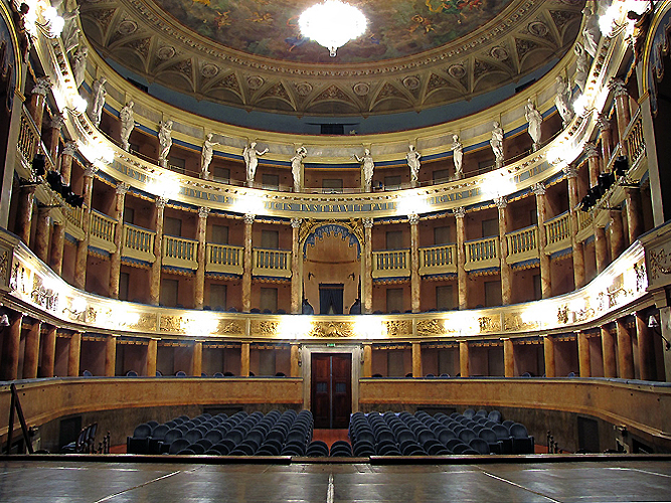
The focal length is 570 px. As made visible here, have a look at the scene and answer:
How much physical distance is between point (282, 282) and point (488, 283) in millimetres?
10169

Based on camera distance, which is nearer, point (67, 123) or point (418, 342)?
point (67, 123)

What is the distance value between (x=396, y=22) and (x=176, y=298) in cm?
1627

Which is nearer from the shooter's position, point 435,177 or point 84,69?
point 84,69

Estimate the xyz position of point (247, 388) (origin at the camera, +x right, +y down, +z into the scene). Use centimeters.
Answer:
(-378, 593, 2461)

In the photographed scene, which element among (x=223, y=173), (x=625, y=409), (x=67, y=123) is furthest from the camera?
(x=223, y=173)

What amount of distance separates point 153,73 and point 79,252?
1030cm

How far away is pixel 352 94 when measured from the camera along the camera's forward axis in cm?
3018

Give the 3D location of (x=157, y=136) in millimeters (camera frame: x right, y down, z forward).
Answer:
(-8147, -5269, 26030)

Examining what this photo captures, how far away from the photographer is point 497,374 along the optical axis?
26.7m

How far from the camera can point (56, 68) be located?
16545 mm

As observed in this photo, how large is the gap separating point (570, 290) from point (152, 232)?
59.5 ft

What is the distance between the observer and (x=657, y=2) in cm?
1145

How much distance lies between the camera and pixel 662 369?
1465cm

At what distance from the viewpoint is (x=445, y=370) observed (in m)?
27.8

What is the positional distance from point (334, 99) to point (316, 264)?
353 inches

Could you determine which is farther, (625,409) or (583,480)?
(625,409)

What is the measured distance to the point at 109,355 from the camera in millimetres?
22305

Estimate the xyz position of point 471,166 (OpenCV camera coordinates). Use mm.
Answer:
(6879, -4305, 28946)

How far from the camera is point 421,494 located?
453 centimetres

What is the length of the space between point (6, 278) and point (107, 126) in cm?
1546

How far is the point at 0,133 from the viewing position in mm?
12263

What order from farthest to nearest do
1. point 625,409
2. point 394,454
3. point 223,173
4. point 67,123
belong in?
point 223,173
point 67,123
point 625,409
point 394,454
